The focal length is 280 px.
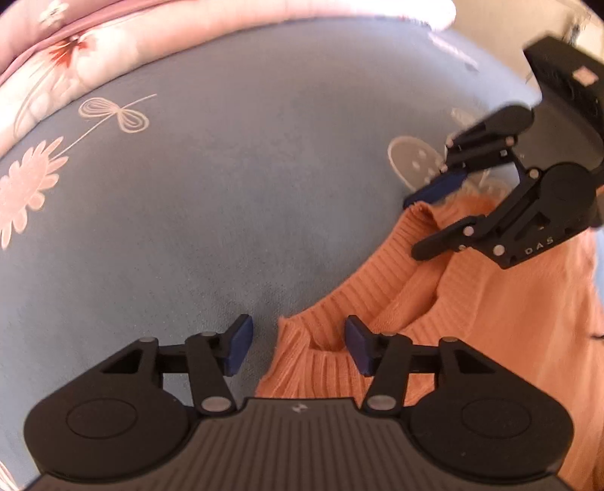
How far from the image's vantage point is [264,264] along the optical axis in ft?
0.61

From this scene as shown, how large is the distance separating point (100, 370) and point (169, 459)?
4.4 centimetres

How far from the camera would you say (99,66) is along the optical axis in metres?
0.23

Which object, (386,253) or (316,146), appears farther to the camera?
(316,146)

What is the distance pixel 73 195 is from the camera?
0.19m

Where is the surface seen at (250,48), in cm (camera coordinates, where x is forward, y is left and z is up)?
(30.8, 6.8, 28.0)

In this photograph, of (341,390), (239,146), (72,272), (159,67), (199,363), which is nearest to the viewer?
(199,363)

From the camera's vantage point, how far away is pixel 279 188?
213 mm

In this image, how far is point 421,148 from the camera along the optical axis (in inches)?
10.08

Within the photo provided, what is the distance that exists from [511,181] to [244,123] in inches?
11.81

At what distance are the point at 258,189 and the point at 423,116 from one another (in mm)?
221

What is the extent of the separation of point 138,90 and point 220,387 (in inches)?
13.53

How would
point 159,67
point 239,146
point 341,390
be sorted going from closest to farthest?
point 341,390 < point 239,146 < point 159,67

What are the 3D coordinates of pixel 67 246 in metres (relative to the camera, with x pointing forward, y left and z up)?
(0.171, 0.188, 0.006)

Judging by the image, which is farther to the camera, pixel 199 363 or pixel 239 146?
pixel 239 146

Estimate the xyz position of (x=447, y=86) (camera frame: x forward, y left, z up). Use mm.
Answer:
(331, -225, 254)

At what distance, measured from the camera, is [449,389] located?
61 millimetres

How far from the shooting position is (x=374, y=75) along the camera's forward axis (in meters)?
0.31

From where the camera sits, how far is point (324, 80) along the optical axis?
287 millimetres

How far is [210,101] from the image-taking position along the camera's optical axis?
0.25m

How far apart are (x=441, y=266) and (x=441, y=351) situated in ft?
0.32

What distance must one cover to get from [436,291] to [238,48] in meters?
0.38

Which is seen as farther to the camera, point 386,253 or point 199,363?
point 386,253
